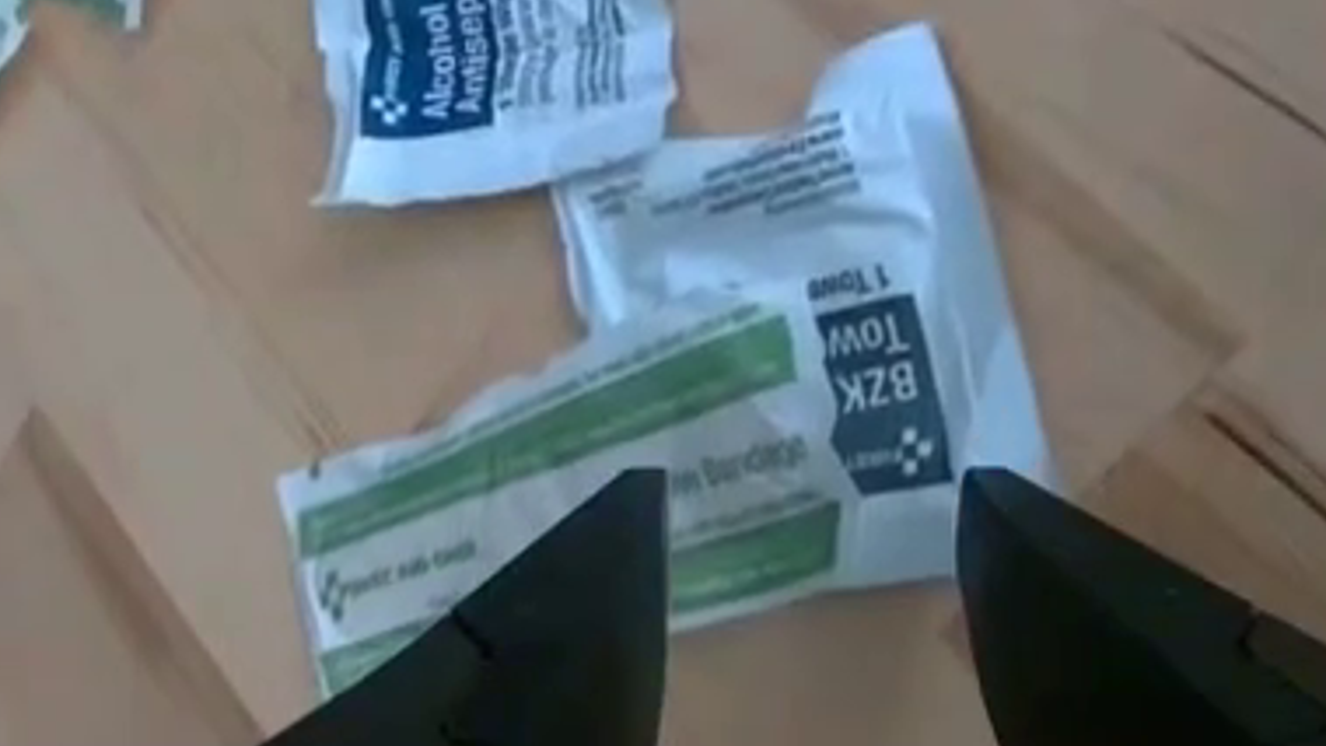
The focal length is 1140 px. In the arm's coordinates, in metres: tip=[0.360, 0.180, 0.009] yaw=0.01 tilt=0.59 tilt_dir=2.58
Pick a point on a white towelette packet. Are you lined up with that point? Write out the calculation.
White towelette packet: pixel (813, 285)
Where the gripper would land: (874, 486)
Error right in the image ≈ -0.008 m
Error up in the image ≈ 0.021 m
Image right, in the arm's axes = (cos(yaw), sin(yaw)) = (cos(0.01), sin(0.01)) = (1.000, 0.010)
Image up, in the arm's axes = (-sin(yaw), cos(yaw)) = (-0.010, 1.000)
Move = error right * image right + error up * image up = -0.008 * (1.000, 0.010) + 0.021 * (-0.010, 1.000) = (-0.008, 0.021) m
Target = tip + move = (0.360, 0.180) + (-0.008, 0.021) = (0.352, 0.201) m
Distance to move = sqrt((-0.008)^2 + 0.021^2) = 0.022 m
Lined up (within 0.02 m)? 0.022 >= 0.02, so no
